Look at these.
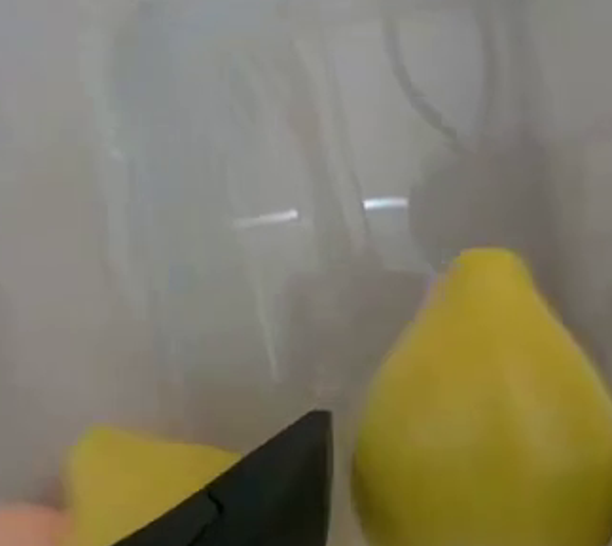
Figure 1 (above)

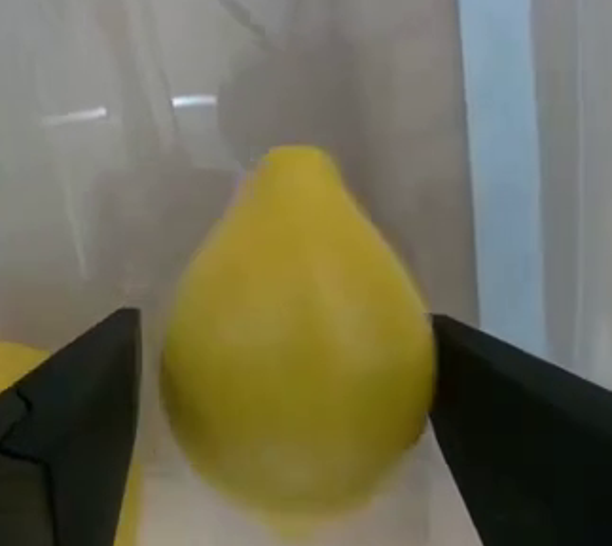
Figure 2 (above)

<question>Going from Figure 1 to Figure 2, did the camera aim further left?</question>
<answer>no</answer>
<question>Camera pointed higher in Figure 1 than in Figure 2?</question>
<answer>yes</answer>
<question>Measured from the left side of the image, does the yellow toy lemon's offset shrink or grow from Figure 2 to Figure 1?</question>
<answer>grow</answer>
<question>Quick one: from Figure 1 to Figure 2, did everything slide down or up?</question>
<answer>up</answer>
